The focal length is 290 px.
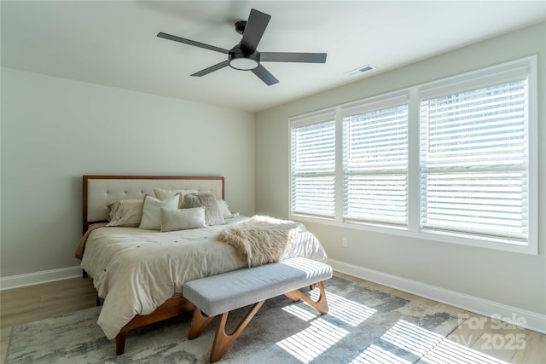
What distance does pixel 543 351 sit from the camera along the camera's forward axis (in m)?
2.04

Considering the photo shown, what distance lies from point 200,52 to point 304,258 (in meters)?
2.29

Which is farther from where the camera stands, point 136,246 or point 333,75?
point 333,75

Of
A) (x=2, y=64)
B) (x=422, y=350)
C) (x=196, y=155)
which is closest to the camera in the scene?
(x=422, y=350)

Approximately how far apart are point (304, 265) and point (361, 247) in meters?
1.34

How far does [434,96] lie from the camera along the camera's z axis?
117 inches

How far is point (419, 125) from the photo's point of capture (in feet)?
10.1

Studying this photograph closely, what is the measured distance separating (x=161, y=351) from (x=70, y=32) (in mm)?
2702

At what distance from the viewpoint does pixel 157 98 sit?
13.9 ft

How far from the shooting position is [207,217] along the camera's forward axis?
3.50 m

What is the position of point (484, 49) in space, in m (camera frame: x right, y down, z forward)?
(1.94, -1.22, 2.64)

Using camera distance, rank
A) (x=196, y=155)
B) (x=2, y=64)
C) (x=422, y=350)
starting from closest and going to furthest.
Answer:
(x=422, y=350), (x=2, y=64), (x=196, y=155)

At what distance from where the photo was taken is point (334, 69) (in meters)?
3.29

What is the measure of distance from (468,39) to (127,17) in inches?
116

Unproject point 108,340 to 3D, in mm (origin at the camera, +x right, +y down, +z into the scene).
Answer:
(-1249, 1207, 2182)

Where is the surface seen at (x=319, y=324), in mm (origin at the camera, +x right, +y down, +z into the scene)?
(396, 1213, 2441)

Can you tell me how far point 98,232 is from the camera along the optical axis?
10.0ft

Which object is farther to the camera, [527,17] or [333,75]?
[333,75]

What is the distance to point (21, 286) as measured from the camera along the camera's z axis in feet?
10.9

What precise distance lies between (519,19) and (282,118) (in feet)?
10.1

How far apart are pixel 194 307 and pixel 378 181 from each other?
247cm

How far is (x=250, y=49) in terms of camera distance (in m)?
2.21

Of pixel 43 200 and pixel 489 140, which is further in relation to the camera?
pixel 43 200
